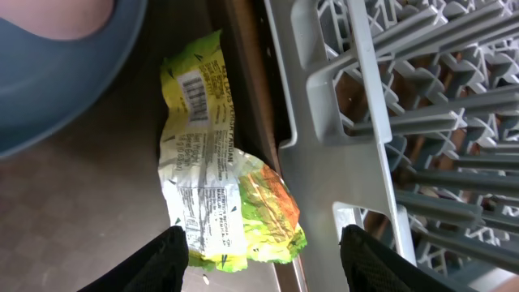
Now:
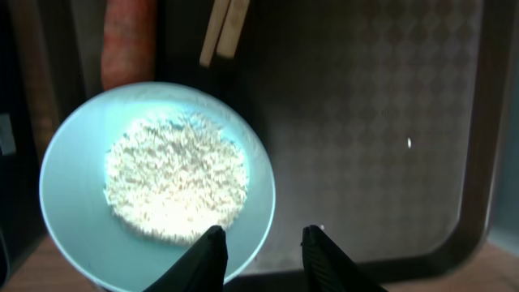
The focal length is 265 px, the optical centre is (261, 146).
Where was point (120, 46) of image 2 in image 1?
out of view
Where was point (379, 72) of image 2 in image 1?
[147, 220]
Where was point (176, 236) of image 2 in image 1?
out of view
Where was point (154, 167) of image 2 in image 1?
out of view
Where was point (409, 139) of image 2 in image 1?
[205, 278]
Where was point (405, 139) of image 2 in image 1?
[201, 276]
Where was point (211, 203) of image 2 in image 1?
out of view
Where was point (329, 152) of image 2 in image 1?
out of view
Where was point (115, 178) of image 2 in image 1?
out of view
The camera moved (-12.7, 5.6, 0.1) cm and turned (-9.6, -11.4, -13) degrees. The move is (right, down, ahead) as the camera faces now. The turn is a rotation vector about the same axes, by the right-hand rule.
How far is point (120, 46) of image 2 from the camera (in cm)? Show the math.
Match in image 1: out of view, so can't triangulate
Estimated depth ≈ 13.9 cm
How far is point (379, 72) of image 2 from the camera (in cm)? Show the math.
Match in image 1: (147, 220)
Lens distortion: small
Without the rotation = (147, 220) rotated by (9.6, 11.4, 13) degrees = (199, 152)
Parallax in x = 199 - 379 = -180 px
Pixels from centre = 199 - 261 = -62 px
Depth = (focal length * move right - pixels from centre * move ahead) / parallax = (265 * (-12.7) - (-62) * 0.1) / (-180) = (-3365.5 - (-6.2)) / (-180) = -3359.3 / (-180) = 18.7 cm
